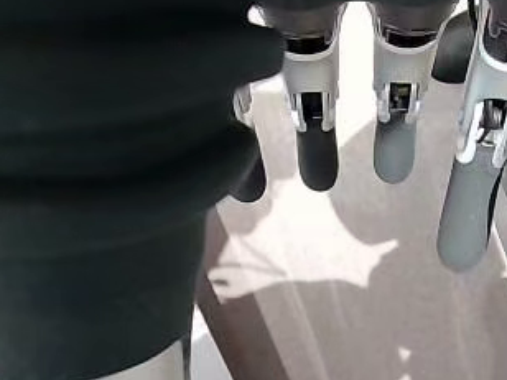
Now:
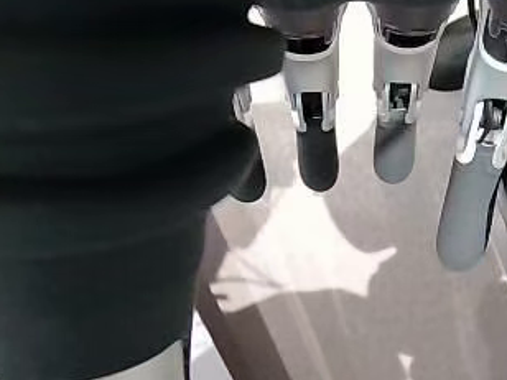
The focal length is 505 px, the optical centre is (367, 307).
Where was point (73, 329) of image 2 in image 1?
on the gripper
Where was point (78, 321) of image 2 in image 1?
on the gripper
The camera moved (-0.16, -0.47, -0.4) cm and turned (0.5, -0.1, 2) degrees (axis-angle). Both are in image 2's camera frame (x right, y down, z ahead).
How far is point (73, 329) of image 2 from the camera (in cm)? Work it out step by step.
Match in image 1: it moves with the camera, so can't triangulate
Estimated depth ~ 5.2 cm
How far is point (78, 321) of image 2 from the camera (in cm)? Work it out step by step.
Match in image 1: it moves with the camera, so can't triangulate
Estimated depth ~ 5.2 cm
